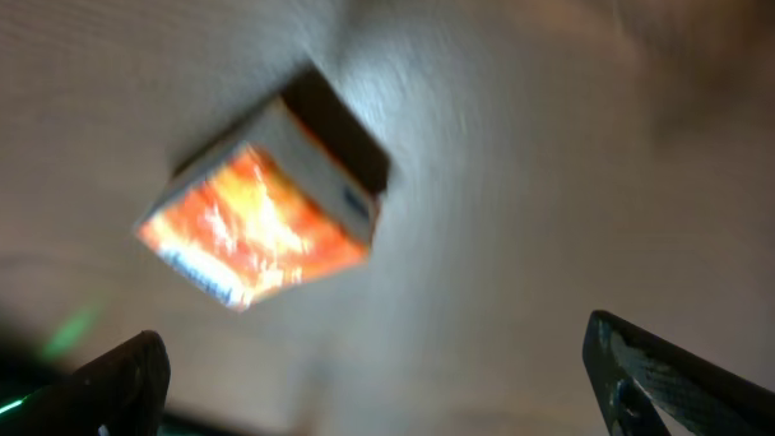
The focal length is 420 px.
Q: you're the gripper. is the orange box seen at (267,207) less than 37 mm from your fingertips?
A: Nope.
